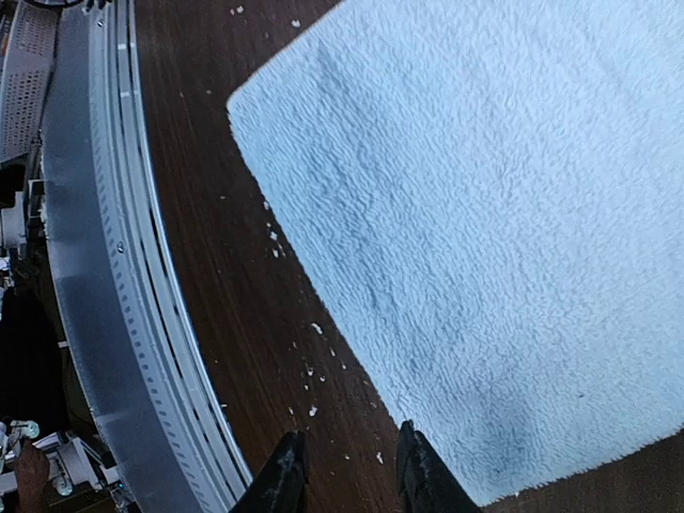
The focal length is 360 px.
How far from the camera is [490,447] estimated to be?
0.120m

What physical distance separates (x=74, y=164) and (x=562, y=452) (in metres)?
0.549

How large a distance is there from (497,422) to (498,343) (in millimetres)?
32

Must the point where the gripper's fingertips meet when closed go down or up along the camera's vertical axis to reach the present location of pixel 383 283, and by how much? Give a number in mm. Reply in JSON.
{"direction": "up", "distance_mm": 43}

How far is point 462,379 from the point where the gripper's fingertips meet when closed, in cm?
5.3

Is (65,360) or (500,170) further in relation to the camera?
(65,360)

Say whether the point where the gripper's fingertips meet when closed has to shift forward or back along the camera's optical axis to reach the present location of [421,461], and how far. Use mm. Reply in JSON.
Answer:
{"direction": "back", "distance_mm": 19}

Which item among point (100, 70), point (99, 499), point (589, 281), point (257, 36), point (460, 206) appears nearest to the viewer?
point (589, 281)

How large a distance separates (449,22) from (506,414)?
0.142 meters

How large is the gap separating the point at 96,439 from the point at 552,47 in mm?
854

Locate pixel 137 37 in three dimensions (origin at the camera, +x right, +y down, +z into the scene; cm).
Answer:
(-18.7, -19.3, 24.5)

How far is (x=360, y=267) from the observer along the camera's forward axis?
14.3 centimetres

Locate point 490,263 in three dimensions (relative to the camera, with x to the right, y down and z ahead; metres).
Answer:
(0.047, 0.003, 0.114)

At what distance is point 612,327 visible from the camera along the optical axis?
9.2 centimetres

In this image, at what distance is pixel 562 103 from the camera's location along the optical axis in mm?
91

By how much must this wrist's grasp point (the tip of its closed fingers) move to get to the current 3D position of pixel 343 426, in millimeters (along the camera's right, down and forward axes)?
(-3, 28, 69)

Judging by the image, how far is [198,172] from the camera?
0.200 metres

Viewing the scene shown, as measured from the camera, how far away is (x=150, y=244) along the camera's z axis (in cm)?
24.8

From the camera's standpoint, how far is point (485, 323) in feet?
0.384

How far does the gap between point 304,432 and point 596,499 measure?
0.146 metres

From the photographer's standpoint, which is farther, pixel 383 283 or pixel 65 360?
pixel 65 360

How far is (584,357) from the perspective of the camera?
0.098 m

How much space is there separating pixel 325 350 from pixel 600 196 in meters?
0.127

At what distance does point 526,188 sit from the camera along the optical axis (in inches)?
4.06

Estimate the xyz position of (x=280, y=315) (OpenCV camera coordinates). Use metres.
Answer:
(-0.033, 0.030, 0.174)

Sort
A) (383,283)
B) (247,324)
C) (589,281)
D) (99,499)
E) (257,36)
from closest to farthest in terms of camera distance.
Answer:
1. (589,281)
2. (383,283)
3. (257,36)
4. (247,324)
5. (99,499)
